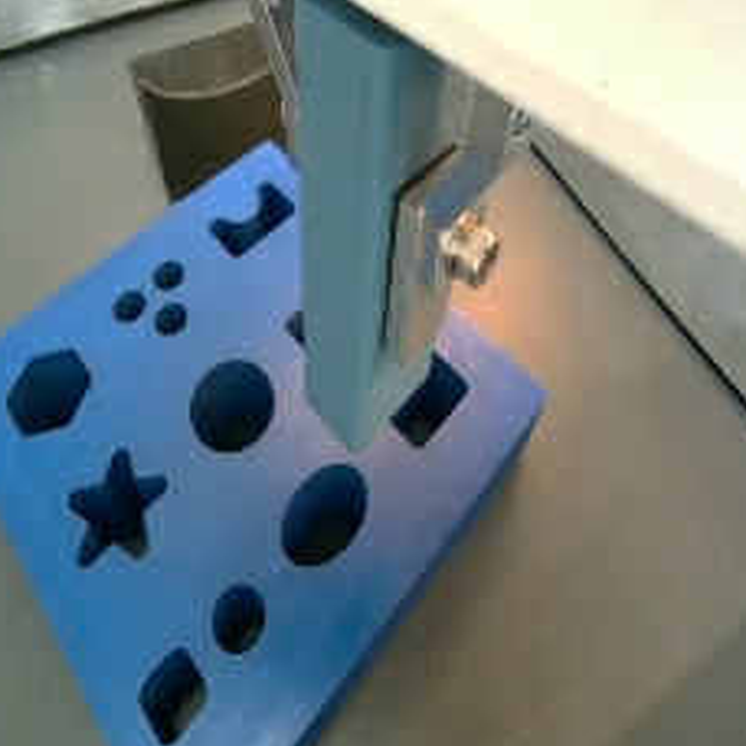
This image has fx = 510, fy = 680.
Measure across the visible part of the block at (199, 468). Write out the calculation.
True size ≈ 23.2 cm
Edges: (31, 317), (386, 636)
Apparent size = √((386 − 31)² + (636 − 317)²) = 477 px
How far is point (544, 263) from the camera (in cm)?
37.7
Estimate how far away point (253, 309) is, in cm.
29.0
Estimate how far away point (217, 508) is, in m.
0.237
